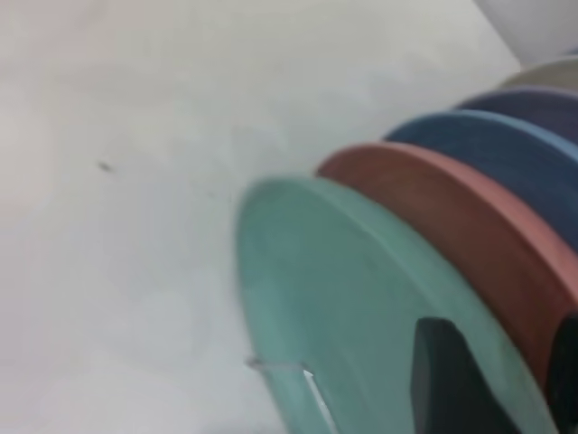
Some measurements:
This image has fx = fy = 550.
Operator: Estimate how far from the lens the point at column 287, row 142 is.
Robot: 37.8 cm.
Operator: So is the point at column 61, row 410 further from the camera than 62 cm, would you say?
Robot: No.
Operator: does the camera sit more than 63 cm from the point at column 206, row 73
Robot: No.
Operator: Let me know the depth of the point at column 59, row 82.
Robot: 36.0 cm.
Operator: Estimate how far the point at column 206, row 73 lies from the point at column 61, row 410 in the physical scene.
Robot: 23.1 cm.
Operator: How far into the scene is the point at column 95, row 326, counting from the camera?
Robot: 31.5 cm.
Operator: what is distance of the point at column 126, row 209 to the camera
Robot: 34.1 cm.
